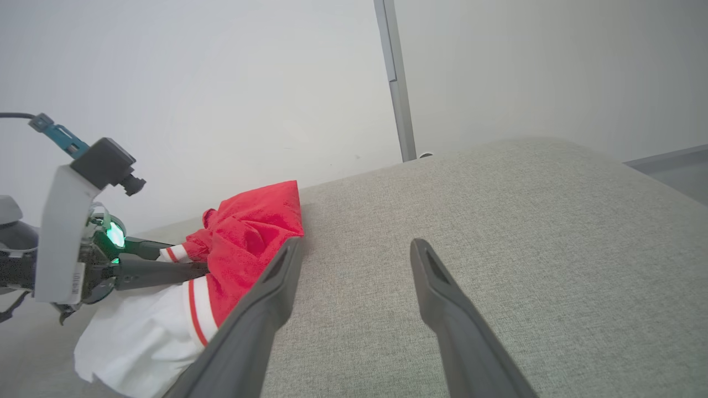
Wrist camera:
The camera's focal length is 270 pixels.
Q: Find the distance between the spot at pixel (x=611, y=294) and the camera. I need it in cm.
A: Somewhere near 17.9 centimetres.
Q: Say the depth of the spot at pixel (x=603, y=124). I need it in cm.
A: Close to 69.6 centimetres.
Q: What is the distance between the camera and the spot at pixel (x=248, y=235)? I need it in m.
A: 0.225 metres from the camera.
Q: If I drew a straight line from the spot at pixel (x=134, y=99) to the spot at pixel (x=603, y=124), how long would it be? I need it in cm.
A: Close to 111.7 centimetres.
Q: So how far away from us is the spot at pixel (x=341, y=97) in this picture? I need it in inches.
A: The spot at pixel (x=341, y=97) sits about 22.8 inches away.
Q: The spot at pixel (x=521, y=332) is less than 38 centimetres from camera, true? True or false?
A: true
